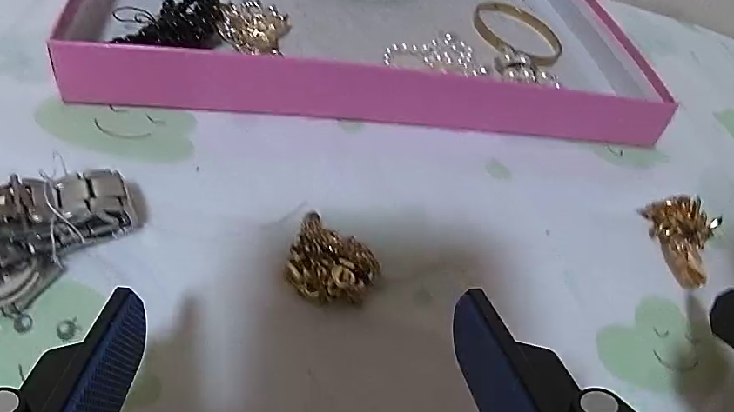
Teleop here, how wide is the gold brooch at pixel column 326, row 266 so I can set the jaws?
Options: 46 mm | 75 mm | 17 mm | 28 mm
28 mm
